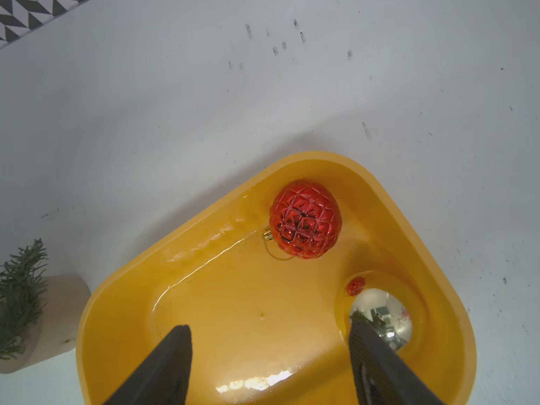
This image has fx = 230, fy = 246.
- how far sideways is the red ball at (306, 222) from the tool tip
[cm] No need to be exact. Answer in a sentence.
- The left/right displacement of the red ball at (306, 222) relative to the tool tip is 4 cm right.
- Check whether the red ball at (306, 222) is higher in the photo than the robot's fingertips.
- Yes.
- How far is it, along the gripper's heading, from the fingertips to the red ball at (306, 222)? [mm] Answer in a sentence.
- The remaining forward travel before the fingers are even with the red ball at (306, 222) is 81 mm.
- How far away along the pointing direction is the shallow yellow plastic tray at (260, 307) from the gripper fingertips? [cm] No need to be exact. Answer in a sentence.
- In the gripper's forward direction, the gap from the tips to the shallow yellow plastic tray at (260, 307) measures 8 cm.
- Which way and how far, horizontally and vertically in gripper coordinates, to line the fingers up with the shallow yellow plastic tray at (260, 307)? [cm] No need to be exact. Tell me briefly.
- Move the gripper 1 cm right and 8 cm down.
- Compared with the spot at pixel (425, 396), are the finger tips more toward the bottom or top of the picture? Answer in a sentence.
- The finger tips are closer to the top edge than the spot at pixel (425, 396).
